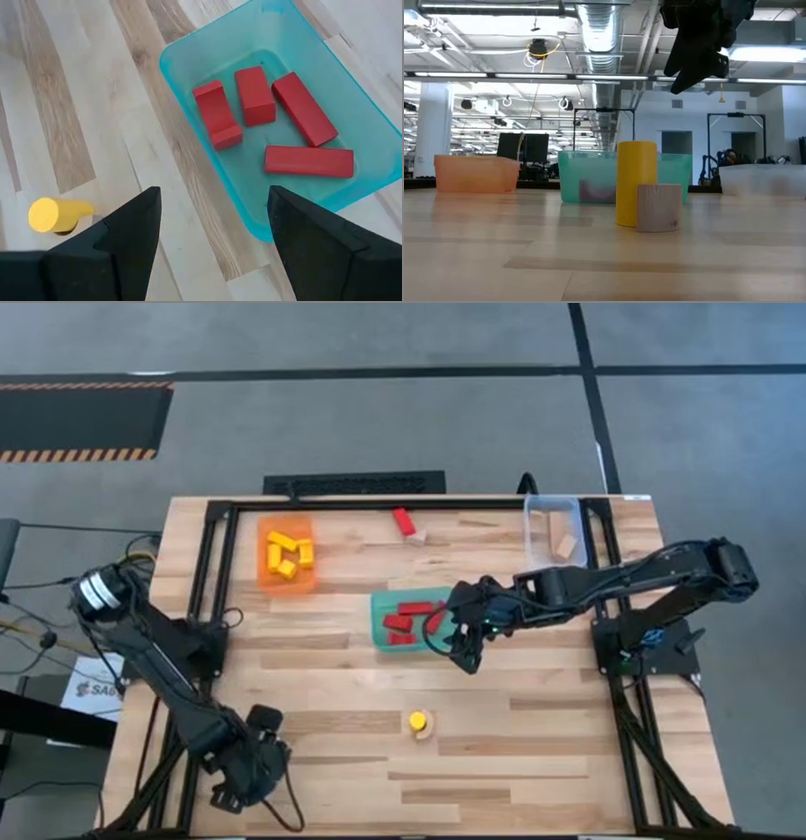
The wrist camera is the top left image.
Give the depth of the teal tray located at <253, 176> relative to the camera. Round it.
0.26 m.
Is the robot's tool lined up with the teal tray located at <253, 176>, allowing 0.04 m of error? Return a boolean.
False
